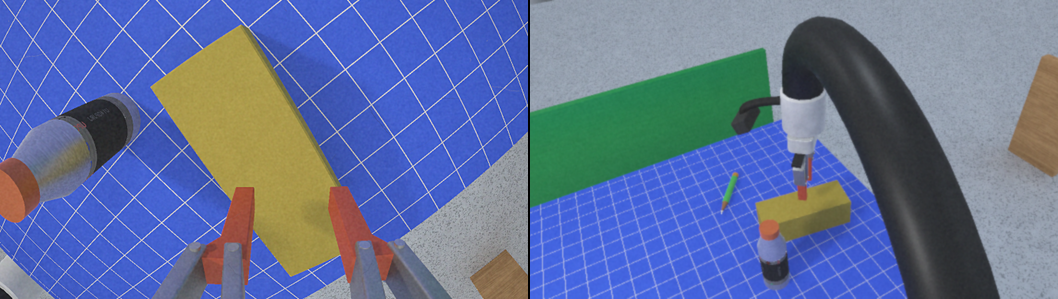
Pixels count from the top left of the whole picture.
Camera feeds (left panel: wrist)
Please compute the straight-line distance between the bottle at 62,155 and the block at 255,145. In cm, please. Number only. 11.1
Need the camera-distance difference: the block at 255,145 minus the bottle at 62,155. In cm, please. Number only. 4.1
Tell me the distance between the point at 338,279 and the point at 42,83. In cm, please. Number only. 116.0
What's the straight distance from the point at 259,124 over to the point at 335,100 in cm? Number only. 8.1
